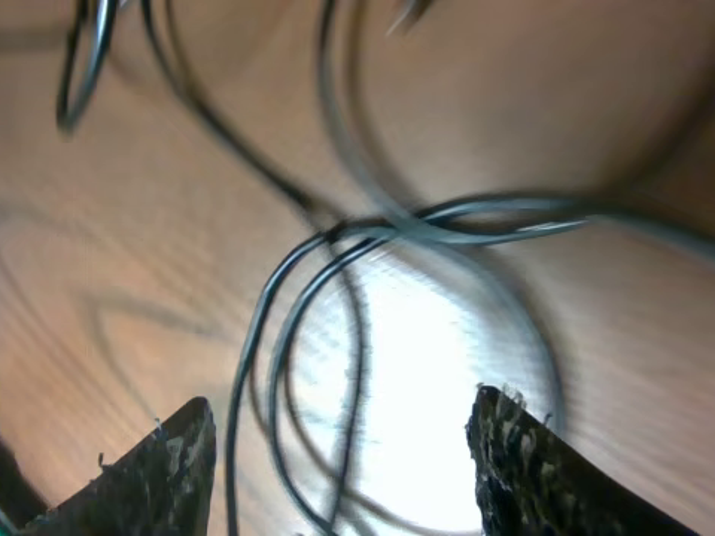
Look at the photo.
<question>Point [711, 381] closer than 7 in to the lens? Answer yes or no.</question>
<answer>yes</answer>
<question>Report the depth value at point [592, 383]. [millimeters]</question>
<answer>153 mm</answer>
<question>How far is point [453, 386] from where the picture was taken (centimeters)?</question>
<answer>17.3 cm</answer>
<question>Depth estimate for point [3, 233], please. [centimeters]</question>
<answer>29.1 cm</answer>
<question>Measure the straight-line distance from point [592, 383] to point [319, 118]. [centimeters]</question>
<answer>12.9 cm</answer>
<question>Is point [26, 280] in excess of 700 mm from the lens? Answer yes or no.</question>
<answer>no</answer>
